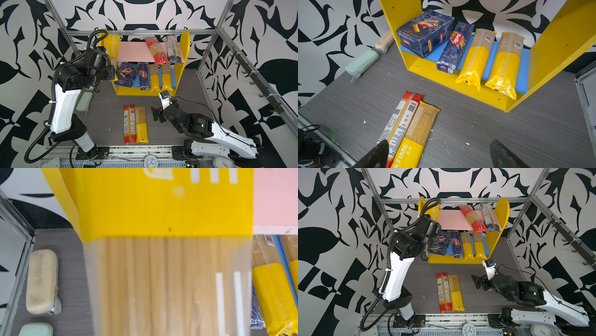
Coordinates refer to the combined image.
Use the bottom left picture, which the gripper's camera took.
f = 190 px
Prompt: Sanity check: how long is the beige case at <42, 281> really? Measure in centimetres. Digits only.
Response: 18.0

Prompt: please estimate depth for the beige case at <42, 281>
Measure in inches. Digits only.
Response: 20.8

